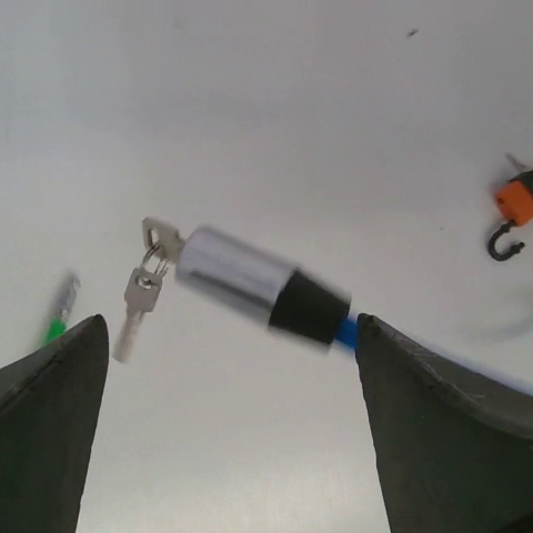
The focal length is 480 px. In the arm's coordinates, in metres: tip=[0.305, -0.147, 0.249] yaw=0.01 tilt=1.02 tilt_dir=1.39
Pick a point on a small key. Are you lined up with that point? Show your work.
Small key: at (142, 299)
Where the gripper would land if lowered vertically: (148, 324)
Offset right in the picture ≈ -0.005 m
Offset up in the picture ≈ 0.020 m
Picture right, in the arm's axes = (cos(yaw), sin(yaw)) = (cos(0.01), sin(0.01)) = (1.000, 0.010)
Picture up, in the arm's axes = (-sin(yaw), cos(yaw)) = (-0.010, 1.000)
Move = offset right × picture right + offset up × picture up = -0.005 × (1.000, 0.010) + 0.020 × (-0.010, 1.000) = (-0.005, 0.020) m
Target = tip + move = (0.305, -0.147) + (-0.005, 0.020) = (0.300, -0.127) m
Length of the move = √((-0.005)² + 0.020²) = 0.021 m
Lined up (within 0.02 m)? 0.021 ≥ 0.02, so no
